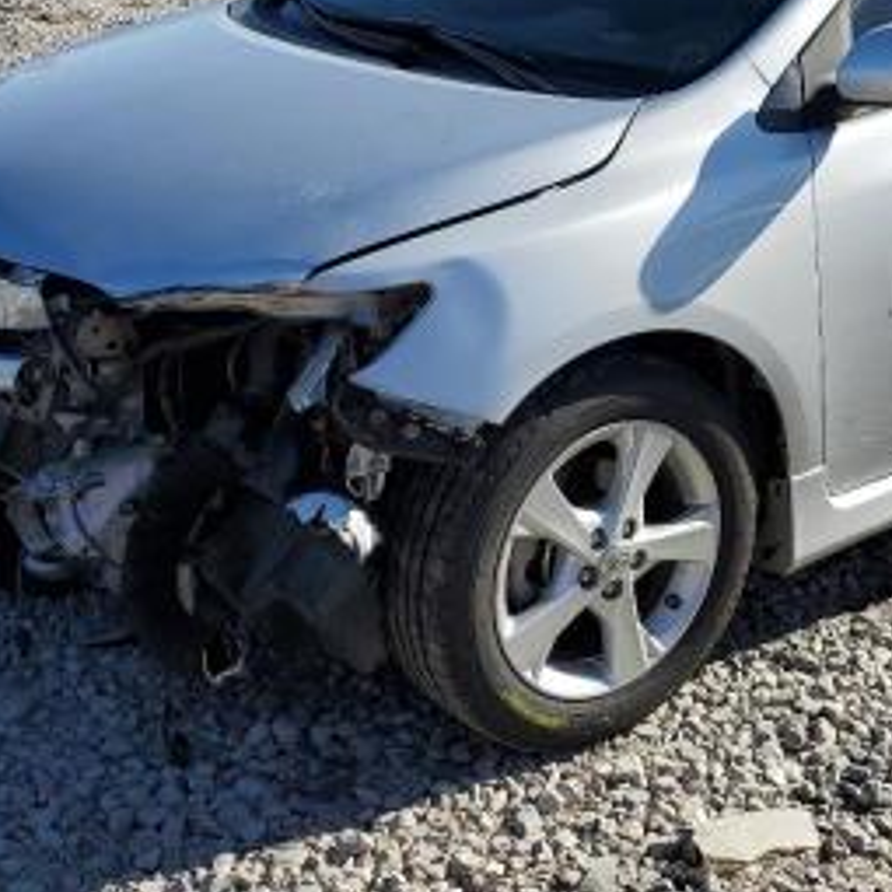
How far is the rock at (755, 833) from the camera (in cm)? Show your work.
Endpoints: (690, 847), (816, 824)
Physical size ≈ 22.6 cm
Size in pixels = √((816 - 690)² + (847 - 824)²) = 128 px
Focal length ≈ 1760 px
Depth = focal length × physical size / size in pixels = 1760 × 22.6 / 128 = 310.8 cm
